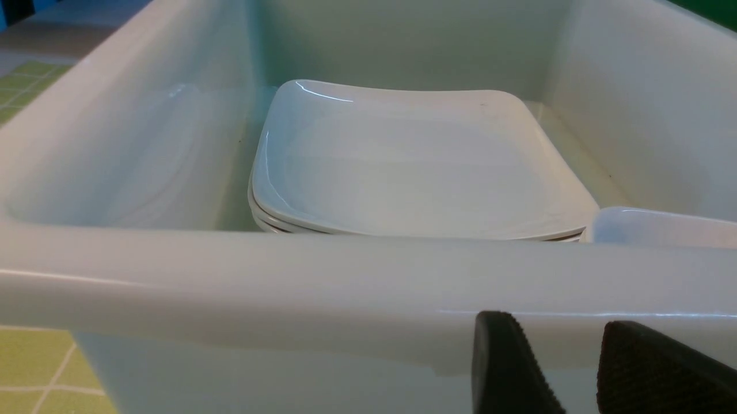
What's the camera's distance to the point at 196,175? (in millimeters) Estimated at 319 millimeters.
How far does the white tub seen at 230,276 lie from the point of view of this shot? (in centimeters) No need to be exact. About 12 centimeters.
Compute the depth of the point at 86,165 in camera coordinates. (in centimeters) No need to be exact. The camera is 19 centimeters from the point at 86,165.
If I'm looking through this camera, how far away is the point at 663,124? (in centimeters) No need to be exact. 39 centimeters or so.
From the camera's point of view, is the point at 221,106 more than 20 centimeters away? yes
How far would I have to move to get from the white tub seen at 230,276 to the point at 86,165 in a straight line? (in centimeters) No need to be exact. ~10 centimeters
